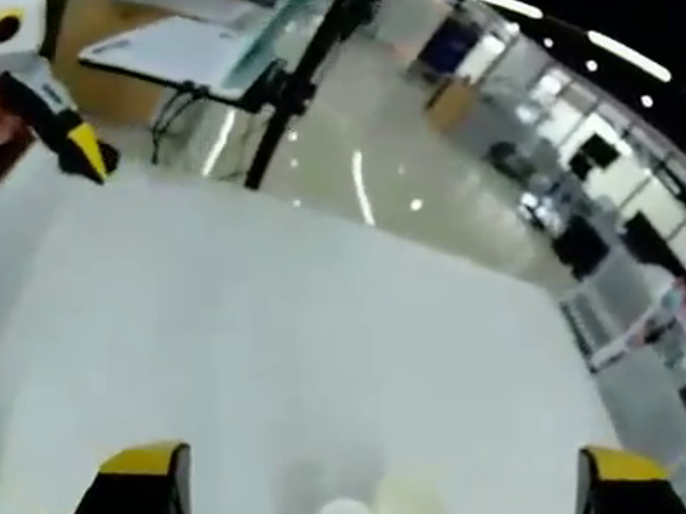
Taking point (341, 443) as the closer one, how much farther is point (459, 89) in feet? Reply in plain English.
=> By about 14.6 feet.
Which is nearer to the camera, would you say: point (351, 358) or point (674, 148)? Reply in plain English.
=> Point (351, 358) is in front.
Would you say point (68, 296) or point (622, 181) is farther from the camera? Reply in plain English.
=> Point (622, 181), it's more distant.
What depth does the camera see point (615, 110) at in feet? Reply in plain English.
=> 13.7 feet from the camera.
